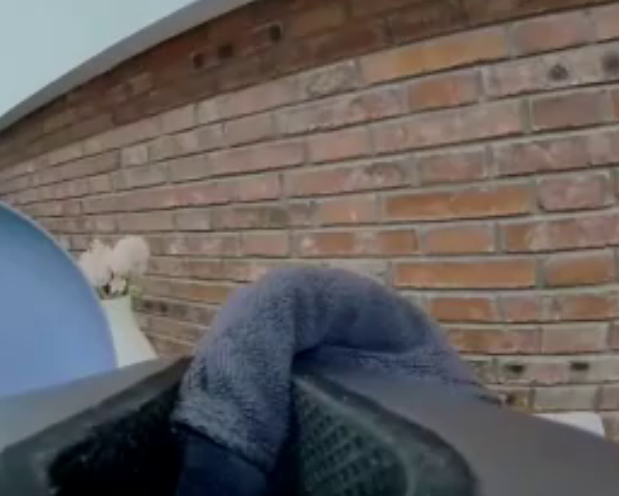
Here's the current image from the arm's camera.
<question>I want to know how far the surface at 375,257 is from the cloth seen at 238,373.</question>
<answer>around 59.2 centimetres</answer>
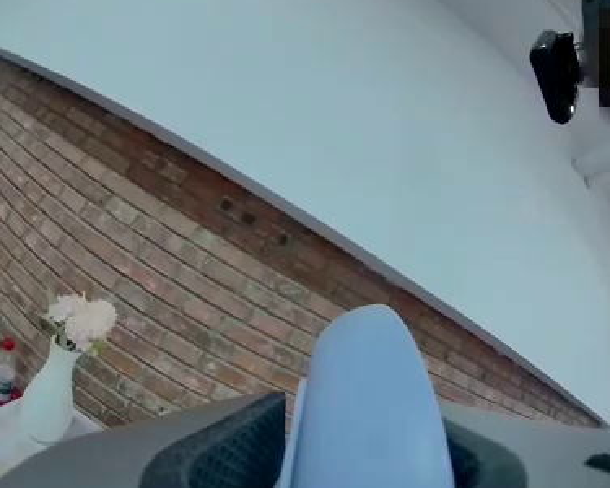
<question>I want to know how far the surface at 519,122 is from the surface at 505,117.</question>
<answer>around 12.1 centimetres</answer>
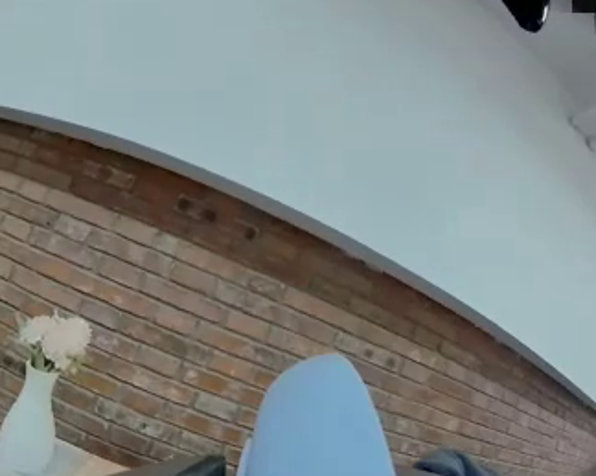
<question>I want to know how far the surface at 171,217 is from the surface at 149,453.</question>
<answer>around 65.4 centimetres</answer>
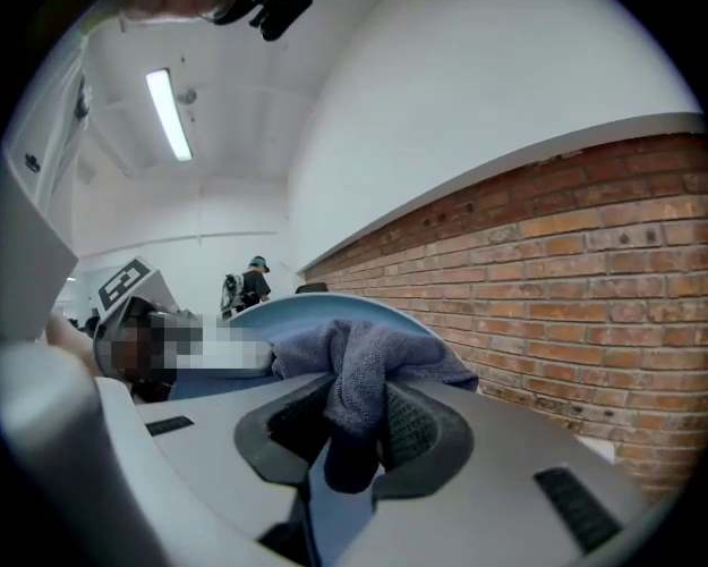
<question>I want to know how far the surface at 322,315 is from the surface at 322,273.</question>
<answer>around 190.2 centimetres</answer>
